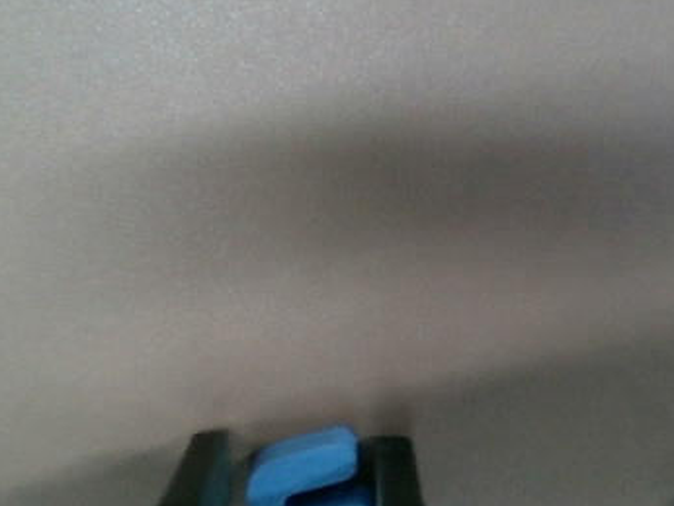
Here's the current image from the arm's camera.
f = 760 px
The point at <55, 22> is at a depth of 14.4 cm.
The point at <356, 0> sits 14.1 cm from the camera.
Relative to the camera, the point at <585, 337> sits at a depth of 15.5 cm.
